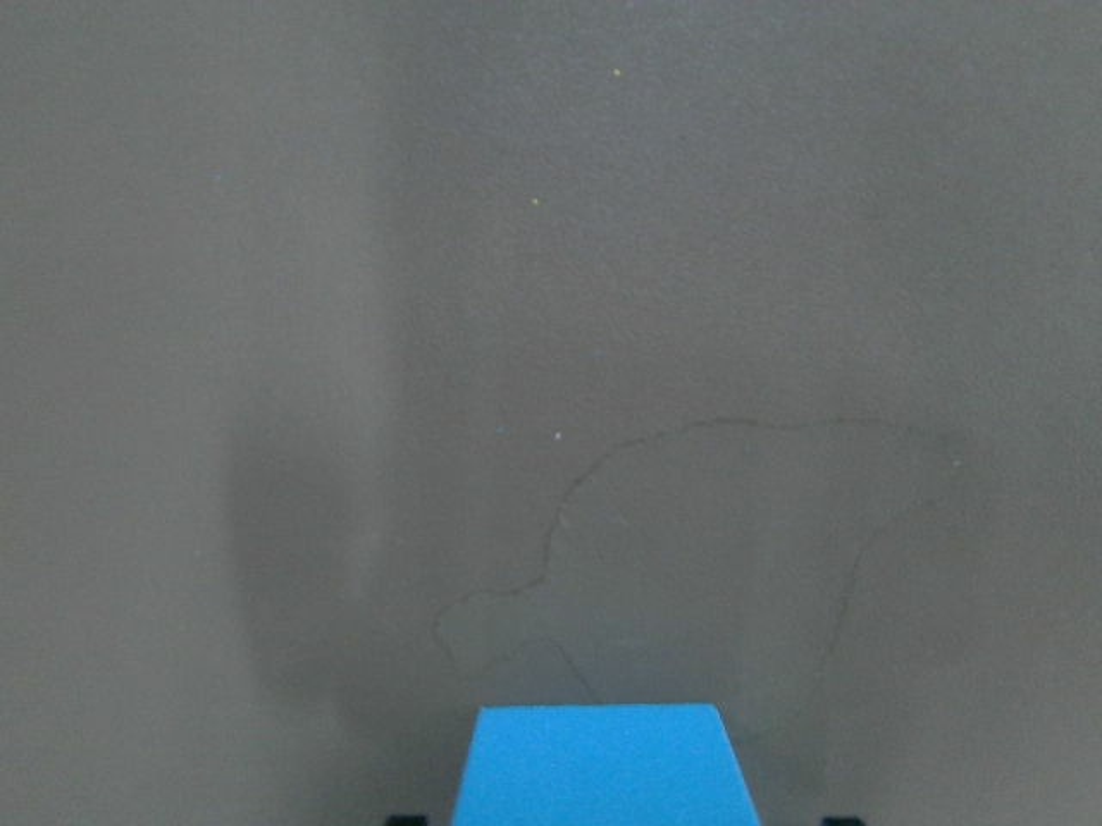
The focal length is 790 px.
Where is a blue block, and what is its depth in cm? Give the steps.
Position in the image: (544, 764)
Edges: (467, 764), (737, 764)
Apparent span = 737 - 467 = 270 px
Real span ≈ 4.8 cm
Depth = focal length * real span / apparent span = 790 * 4.8 / 270 = 14.0 cm
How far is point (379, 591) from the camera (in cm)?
17.2
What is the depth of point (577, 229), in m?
0.162
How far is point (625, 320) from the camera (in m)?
0.164
